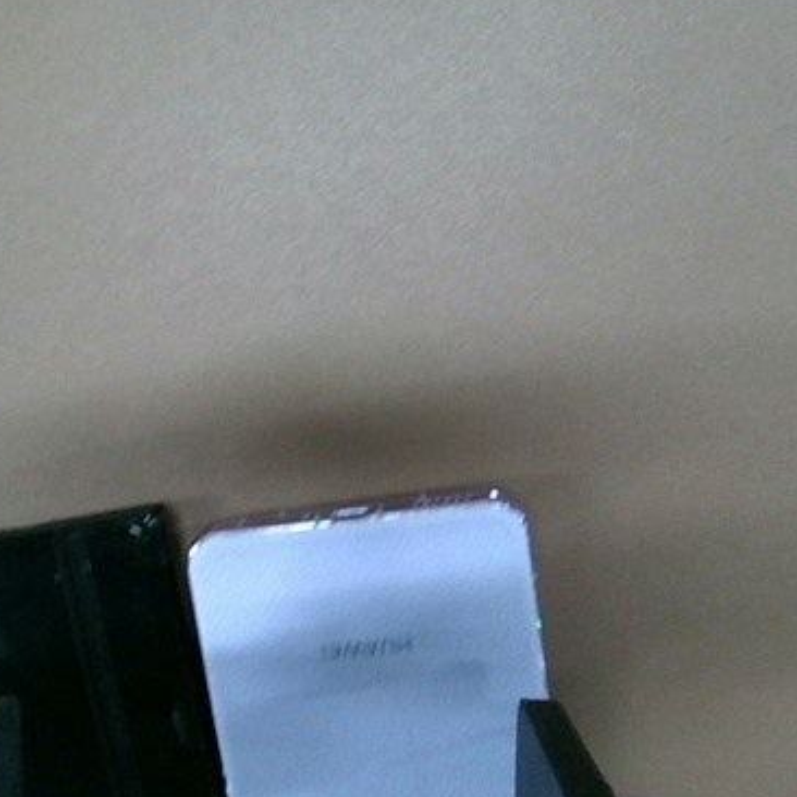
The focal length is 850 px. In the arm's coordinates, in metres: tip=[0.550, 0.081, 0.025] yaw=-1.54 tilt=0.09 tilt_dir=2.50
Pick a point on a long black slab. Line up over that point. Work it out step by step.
Long black slab: pixel (42, 671)
Where the gripper would land: (281, 665)
Error right in the picture ≈ -0.055 m
Error up in the picture ≈ -0.002 m
Picture right, in the arm's axes = (cos(yaw), sin(yaw)) = (cos(-1.54), sin(-1.54)) = (0.031, -1.000)
Picture up, in the arm's axes = (-sin(yaw), cos(yaw)) = (1.000, 0.031)
Move = error right * picture right + error up * picture up = -0.055 * (0.031, -1.000) + (-0.002) * (1.000, 0.031) = (-0.004, 0.055) m
Target = tip + move = (0.550, 0.081) + (-0.004, 0.055) = (0.546, 0.136) m
Distance to move = sqrt((-0.004)^2 + 0.055^2) = 0.055 m
Lined up already (within 0.02 m)? 0.055 >= 0.02, so no
